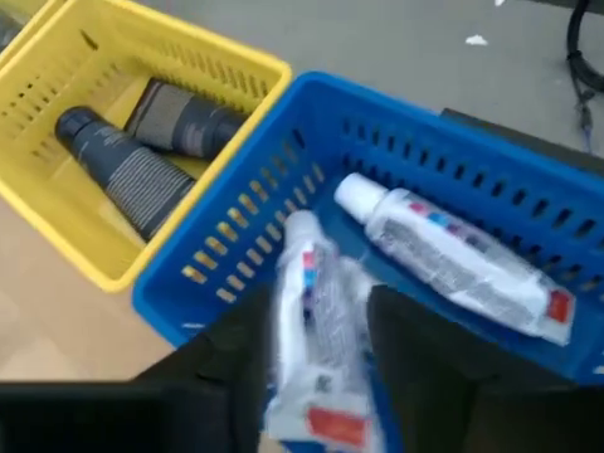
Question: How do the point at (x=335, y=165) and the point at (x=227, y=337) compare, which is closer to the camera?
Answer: I'd say the point at (x=227, y=337).

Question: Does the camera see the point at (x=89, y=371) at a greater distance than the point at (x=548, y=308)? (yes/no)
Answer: Yes.

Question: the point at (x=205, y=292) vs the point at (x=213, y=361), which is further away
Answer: The more distant is the point at (x=205, y=292).

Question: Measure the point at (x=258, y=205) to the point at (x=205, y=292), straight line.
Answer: approx 4.2 cm

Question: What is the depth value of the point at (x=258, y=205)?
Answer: The camera is 17.2 cm from the point at (x=258, y=205).

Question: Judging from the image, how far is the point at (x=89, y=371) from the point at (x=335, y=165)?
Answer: Looks like 15.2 cm.

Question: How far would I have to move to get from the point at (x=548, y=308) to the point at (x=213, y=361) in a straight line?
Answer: ~13.8 cm

